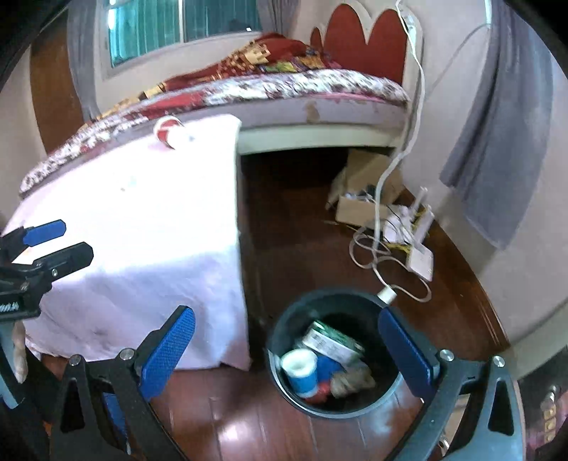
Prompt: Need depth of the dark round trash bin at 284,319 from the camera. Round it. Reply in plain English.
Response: The estimated depth of the dark round trash bin at 284,319 from the camera is 0.36 m.

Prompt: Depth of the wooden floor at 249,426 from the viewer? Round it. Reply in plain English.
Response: Relative to the camera, the wooden floor at 249,426 sits at a depth of 0.40 m.

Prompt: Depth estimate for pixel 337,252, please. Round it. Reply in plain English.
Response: The camera's distance to pixel 337,252 comes out to 0.77 m.

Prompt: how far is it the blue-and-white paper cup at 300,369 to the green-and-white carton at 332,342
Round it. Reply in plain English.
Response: Straight-line distance, the blue-and-white paper cup at 300,369 to the green-and-white carton at 332,342: 0.10 m.

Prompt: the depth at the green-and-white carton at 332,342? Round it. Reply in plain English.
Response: The distance from the camera to the green-and-white carton at 332,342 is 0.43 m.

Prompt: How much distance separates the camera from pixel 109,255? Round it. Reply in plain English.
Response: The camera is separated from pixel 109,255 by 0.20 m.

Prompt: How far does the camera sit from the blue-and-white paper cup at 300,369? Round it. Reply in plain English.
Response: The blue-and-white paper cup at 300,369 sits 0.37 m from the camera.

